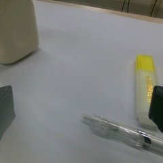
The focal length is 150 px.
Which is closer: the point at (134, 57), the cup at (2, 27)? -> the cup at (2, 27)
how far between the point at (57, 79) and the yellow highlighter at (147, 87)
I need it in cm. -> 11.2cm
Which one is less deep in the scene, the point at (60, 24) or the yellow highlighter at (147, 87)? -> the yellow highlighter at (147, 87)
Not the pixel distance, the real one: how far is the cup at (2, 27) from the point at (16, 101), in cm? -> 9.7cm
